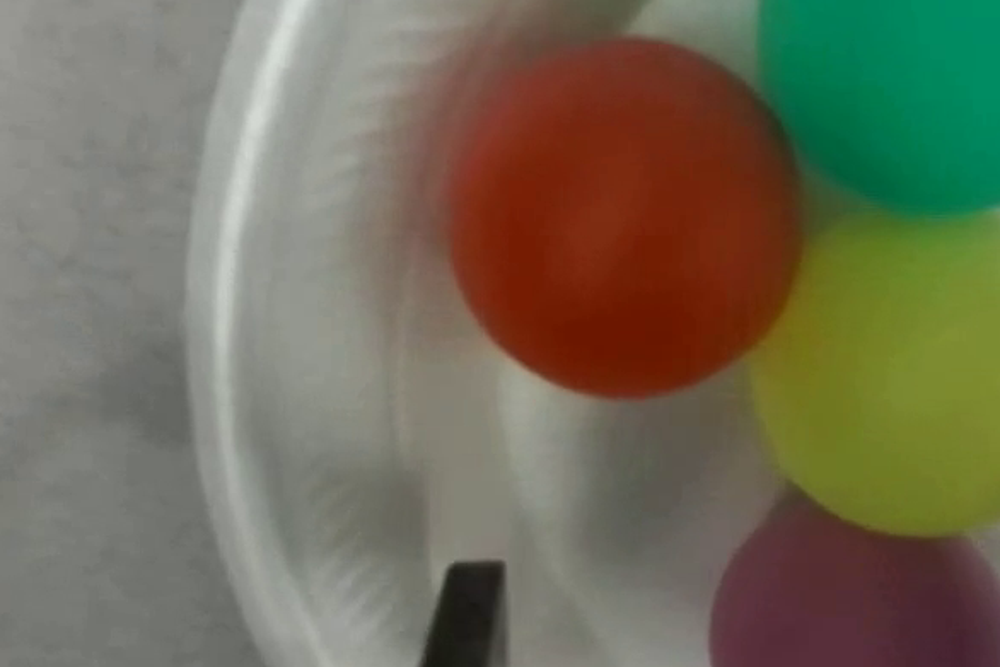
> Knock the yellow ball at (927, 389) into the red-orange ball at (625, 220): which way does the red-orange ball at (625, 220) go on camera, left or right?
left
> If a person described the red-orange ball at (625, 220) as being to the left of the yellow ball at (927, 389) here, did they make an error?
no
